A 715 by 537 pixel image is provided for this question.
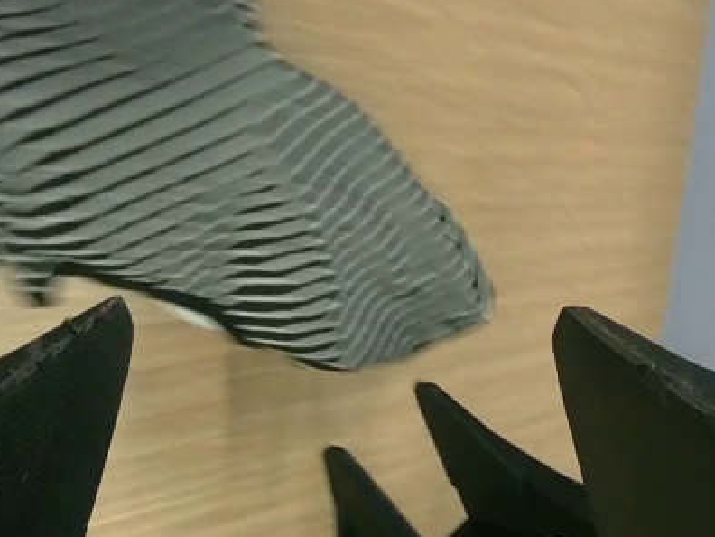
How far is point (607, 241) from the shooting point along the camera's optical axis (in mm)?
599

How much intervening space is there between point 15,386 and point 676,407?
89 mm

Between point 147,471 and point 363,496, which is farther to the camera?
point 147,471

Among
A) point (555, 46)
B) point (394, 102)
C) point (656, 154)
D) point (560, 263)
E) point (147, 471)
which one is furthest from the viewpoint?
point (656, 154)

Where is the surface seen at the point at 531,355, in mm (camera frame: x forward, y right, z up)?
(567, 139, -68)

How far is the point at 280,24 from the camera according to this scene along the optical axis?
1.233 ft

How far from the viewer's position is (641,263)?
63.7 cm

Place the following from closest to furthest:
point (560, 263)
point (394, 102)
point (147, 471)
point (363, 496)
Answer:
1. point (363, 496)
2. point (147, 471)
3. point (394, 102)
4. point (560, 263)

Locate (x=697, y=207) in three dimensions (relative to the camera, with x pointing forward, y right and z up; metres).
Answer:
(0.704, 0.343, 0.062)

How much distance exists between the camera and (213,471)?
0.41 m

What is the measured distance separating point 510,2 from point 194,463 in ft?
1.17

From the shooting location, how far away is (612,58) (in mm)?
554

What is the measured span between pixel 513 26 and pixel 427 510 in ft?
1.16

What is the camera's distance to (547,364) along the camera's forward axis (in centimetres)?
58.3

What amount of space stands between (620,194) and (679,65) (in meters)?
0.13

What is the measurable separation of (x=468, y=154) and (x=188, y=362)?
230 millimetres

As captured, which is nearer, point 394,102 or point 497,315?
point 394,102

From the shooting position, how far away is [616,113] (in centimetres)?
57.0

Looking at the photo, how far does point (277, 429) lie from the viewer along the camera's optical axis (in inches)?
17.13

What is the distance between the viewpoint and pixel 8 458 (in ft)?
0.31

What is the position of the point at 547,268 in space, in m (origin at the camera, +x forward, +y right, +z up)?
(0.558, 0.150, 0.000)

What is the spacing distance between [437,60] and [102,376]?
36.5 cm
